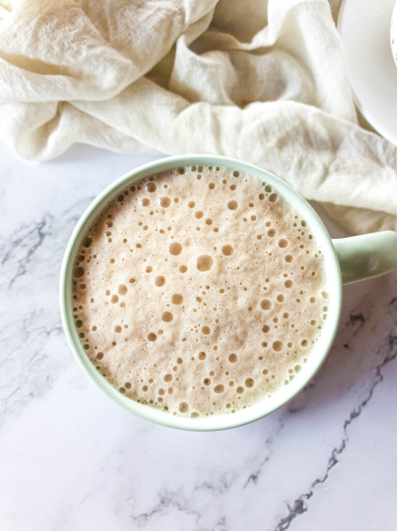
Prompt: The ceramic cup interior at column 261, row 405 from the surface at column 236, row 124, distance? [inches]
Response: Around 3.9 in.

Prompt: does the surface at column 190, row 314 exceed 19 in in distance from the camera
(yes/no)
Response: No.

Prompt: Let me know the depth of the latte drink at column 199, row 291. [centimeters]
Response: Around 23.0 cm.

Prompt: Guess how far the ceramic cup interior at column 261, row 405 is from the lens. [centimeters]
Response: Around 23.0 cm.

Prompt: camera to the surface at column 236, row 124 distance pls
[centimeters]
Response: Around 25.9 cm.

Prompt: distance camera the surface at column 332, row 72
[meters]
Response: Around 0.260 m.

